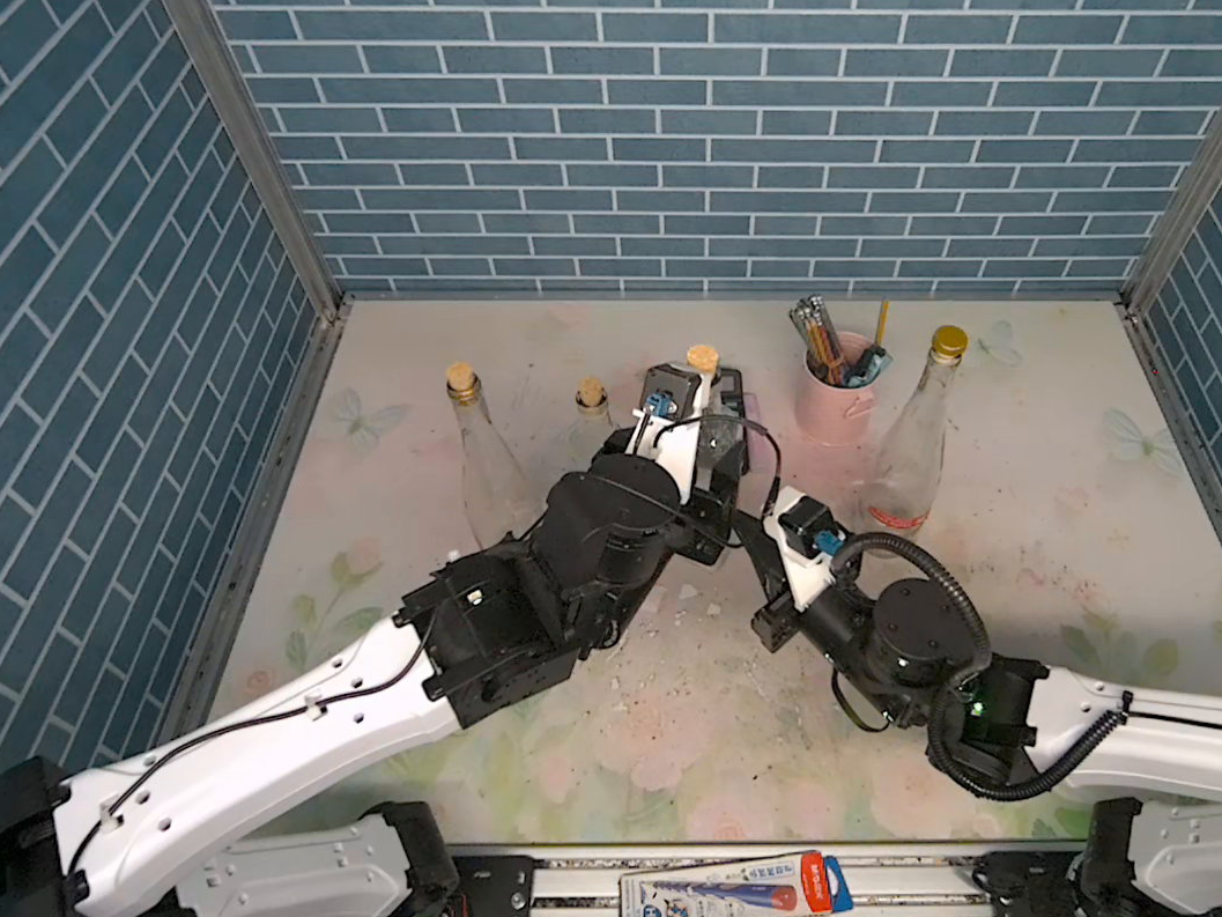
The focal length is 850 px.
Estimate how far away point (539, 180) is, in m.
1.123
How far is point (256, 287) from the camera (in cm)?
108.8
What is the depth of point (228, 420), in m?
1.028
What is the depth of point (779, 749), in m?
0.844
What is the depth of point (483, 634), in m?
0.473
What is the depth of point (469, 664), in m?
0.463
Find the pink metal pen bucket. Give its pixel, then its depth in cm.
(831, 416), 101.4 cm
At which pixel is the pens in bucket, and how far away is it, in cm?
(826, 359), 101.0 cm
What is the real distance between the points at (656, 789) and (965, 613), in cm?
48.9
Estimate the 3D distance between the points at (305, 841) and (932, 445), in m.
0.610
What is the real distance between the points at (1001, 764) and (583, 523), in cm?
34.7
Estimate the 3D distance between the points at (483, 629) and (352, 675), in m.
0.071
